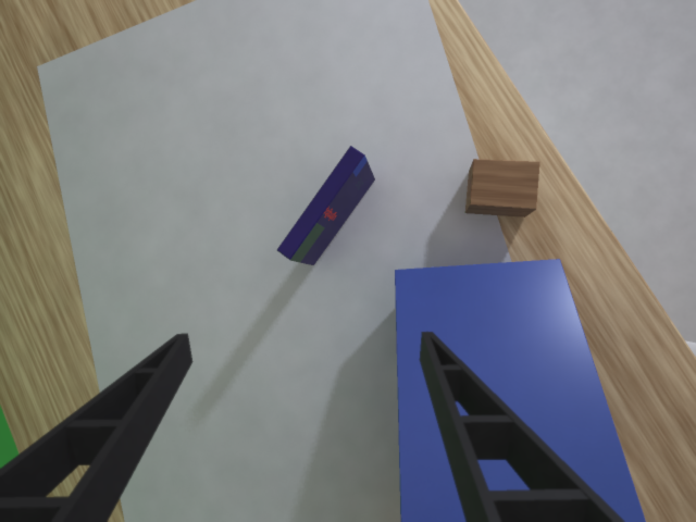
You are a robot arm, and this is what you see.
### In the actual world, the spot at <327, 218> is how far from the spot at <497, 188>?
approximately 11.4 cm

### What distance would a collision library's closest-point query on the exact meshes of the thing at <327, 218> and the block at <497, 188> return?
approximately 6.9 cm

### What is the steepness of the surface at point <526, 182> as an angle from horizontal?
approximately 0°

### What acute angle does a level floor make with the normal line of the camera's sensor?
approximately 79°

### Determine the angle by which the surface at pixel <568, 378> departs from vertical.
approximately 57°

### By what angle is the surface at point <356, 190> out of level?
approximately 90°

